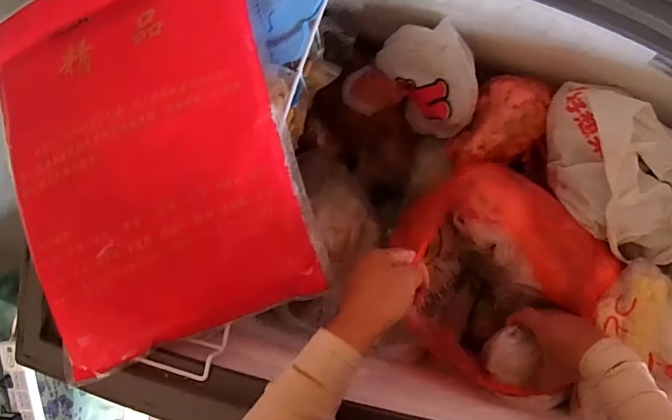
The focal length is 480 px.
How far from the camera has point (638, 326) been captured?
0.445 meters

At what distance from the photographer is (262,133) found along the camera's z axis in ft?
1.449

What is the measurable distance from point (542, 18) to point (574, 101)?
0.381ft

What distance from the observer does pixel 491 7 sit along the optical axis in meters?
0.464

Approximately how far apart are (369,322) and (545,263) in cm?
24.1

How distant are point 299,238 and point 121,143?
19.3cm

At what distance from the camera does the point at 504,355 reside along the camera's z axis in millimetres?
478

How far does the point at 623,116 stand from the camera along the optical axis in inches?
18.13

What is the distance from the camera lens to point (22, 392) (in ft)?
2.624

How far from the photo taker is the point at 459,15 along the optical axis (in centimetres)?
50.7

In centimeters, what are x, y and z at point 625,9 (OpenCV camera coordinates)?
(26.6, -22.0, 39.1)

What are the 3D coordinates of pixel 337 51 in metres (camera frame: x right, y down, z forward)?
(-0.007, -0.204, 0.593)

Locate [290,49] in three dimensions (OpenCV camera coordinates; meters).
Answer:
(-0.054, -0.170, 0.488)

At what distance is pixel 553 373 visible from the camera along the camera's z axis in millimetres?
441

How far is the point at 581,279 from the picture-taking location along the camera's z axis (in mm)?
486
